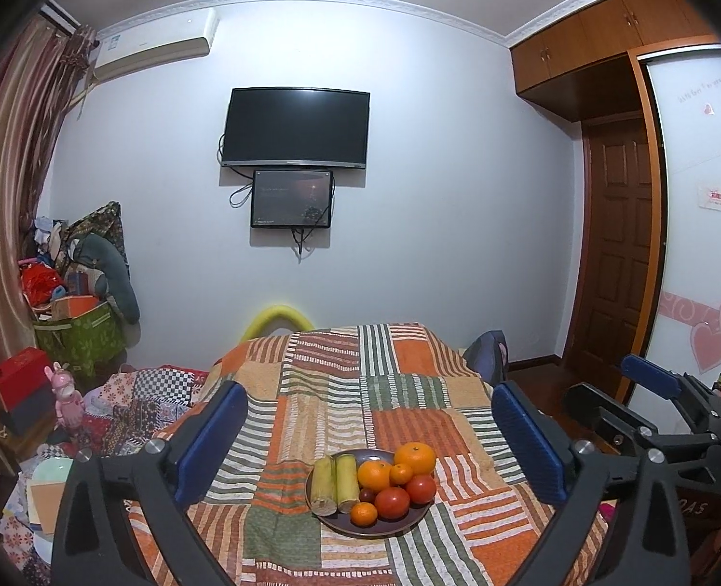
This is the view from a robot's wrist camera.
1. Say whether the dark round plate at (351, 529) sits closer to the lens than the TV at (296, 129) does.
Yes.
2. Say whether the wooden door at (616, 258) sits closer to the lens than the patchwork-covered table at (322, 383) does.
No.
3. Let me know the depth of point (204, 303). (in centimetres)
142.2 centimetres.
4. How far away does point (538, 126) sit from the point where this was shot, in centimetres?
158.9 centimetres.
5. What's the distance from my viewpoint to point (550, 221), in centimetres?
176.7 centimetres.
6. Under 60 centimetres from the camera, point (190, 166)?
No.
